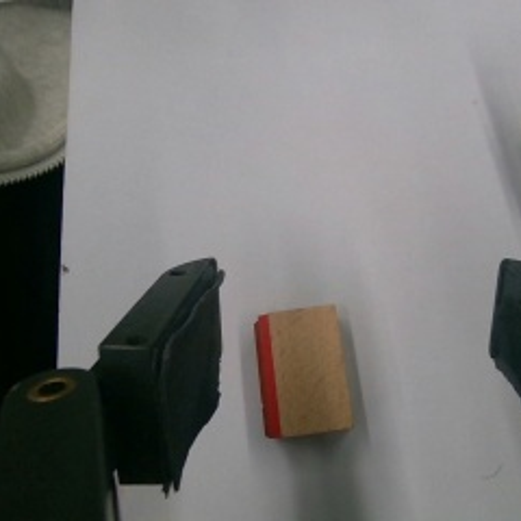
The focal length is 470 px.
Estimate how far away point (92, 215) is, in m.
0.167
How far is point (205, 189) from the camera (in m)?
0.170
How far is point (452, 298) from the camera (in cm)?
15.5
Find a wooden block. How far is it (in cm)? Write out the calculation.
Pixel: (298, 333)
Edges: (293, 312), (310, 432)
Span in pixels = √((310 − 293)² + (432 − 312)²) = 121 px
Real span ≈ 3.4 cm
Depth = focal length × real span ÷ span in pixels = 470 × 3.4 ÷ 121 = 13.2 cm
